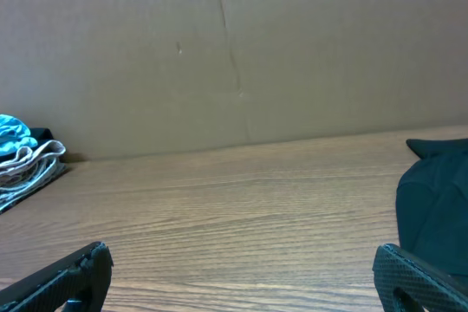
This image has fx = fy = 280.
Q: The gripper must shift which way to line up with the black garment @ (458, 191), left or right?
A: Right
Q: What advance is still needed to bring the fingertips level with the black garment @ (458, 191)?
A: Roughly 0.23 metres
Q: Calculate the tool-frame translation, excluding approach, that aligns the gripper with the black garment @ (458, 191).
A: 0.27 metres right and 0.11 metres down
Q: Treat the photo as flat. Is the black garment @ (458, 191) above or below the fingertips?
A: Above
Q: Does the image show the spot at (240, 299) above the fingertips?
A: No
